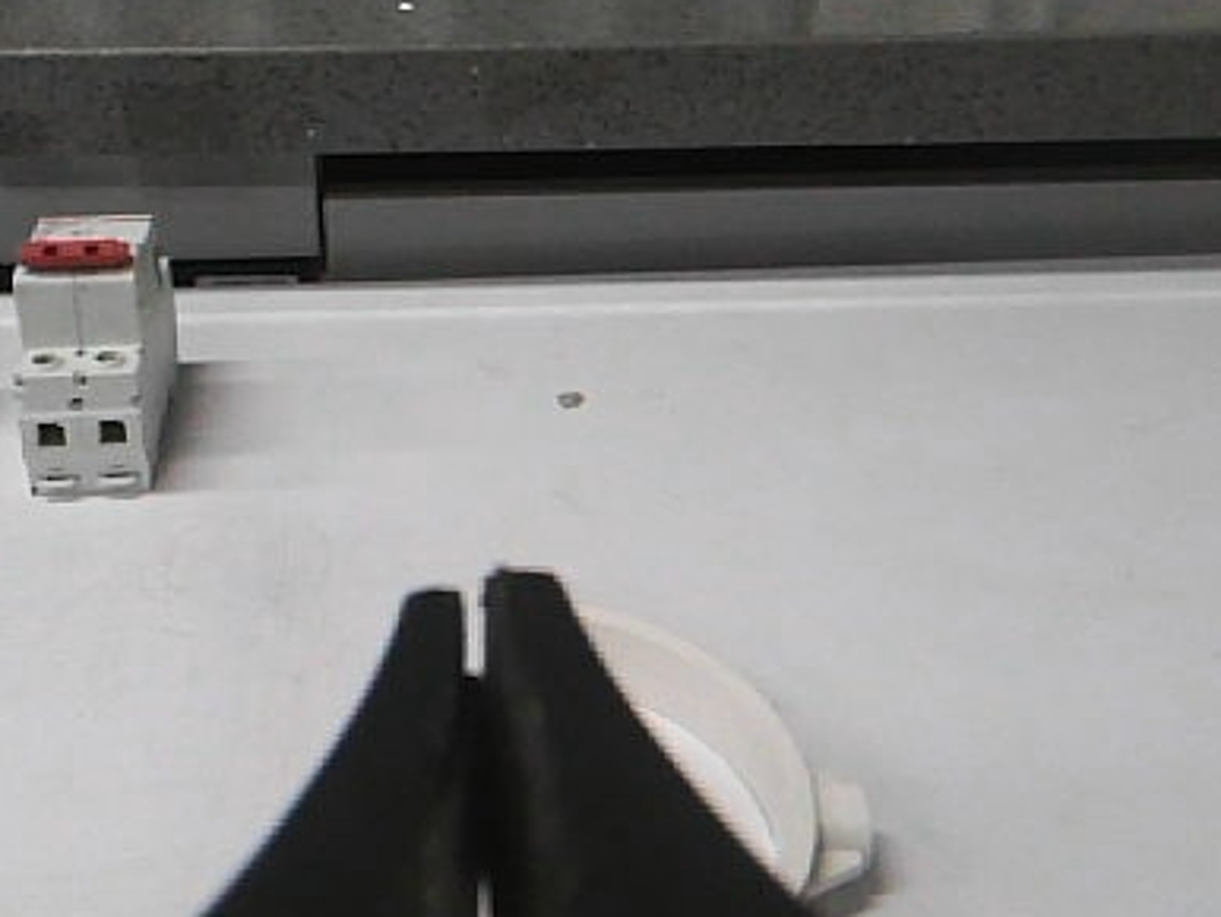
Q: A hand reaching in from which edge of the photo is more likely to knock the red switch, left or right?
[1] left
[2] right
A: 1
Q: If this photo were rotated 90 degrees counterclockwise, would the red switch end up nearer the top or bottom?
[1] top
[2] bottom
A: 2
